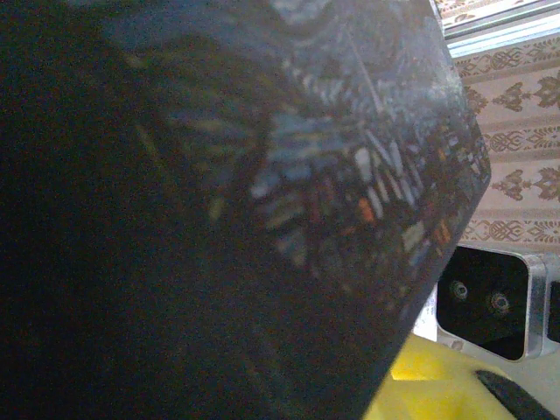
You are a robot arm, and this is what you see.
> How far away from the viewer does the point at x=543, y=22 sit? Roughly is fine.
approx. 51 cm
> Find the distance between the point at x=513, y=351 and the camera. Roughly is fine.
approx. 13 cm
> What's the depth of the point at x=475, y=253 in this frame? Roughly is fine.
approx. 14 cm
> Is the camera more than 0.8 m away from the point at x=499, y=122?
no
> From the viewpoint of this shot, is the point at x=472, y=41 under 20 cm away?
no
